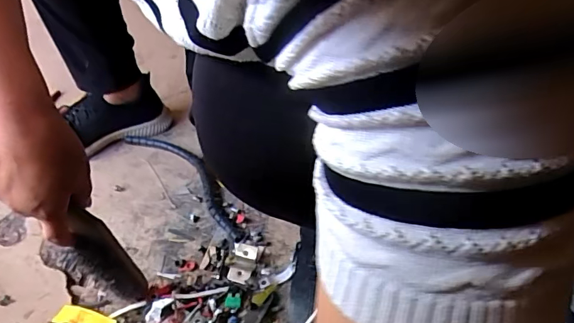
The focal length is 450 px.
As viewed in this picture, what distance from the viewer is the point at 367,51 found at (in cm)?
12.6

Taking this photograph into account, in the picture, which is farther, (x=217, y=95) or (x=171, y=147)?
(x=171, y=147)

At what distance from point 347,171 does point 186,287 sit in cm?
48.5

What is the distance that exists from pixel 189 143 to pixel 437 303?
72.0cm

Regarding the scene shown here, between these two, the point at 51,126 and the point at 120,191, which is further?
the point at 120,191

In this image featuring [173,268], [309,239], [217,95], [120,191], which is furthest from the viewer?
[120,191]

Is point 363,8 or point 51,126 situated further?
point 51,126

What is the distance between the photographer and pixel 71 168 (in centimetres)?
39.9

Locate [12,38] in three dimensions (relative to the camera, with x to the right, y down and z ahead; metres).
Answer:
(-0.222, -0.100, 0.363)

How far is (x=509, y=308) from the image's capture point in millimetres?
129

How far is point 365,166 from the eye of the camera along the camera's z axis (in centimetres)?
13.5

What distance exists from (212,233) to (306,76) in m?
0.527

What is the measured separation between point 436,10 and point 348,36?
26 millimetres

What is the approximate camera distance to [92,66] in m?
0.720

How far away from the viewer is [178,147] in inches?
30.89

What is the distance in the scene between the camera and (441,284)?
0.422ft

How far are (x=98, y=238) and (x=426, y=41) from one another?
0.448 meters

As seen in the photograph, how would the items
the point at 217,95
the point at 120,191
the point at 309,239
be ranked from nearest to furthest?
the point at 217,95, the point at 309,239, the point at 120,191

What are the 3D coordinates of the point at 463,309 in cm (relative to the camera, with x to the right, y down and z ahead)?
(5.1, 4.3, 12.9)

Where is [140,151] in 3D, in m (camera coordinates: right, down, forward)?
(-0.261, -0.019, 0.798)

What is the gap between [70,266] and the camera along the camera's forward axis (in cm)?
62.2

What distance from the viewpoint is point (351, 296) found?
5.72 inches

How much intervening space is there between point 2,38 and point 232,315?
0.359 m
